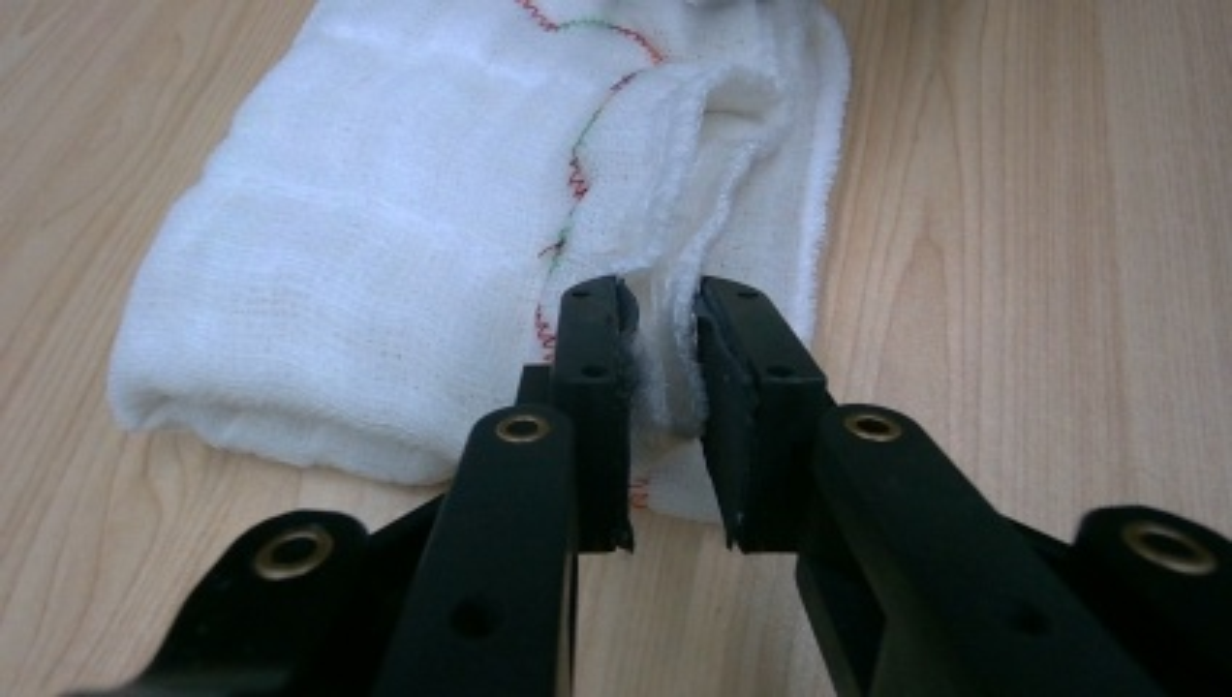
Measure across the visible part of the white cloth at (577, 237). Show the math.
Real size ≈ 12.5 cm
Opposite edges: (186, 193), (816, 265)
Apparent size = sqrt((816 - 186)^2 + (265 - 193)^2) = 634 px
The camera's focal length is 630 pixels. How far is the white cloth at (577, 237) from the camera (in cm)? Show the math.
Distance = focal length * real size / apparent size = 630 * 12.5 / 634 = 12.4 cm
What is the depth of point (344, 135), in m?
0.124
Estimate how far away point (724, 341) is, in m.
0.087
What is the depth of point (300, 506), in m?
0.132
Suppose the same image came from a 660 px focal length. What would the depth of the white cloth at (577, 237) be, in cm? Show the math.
Distance = focal length * real size / apparent size = 660 * 12.5 / 634 = 13.0 cm
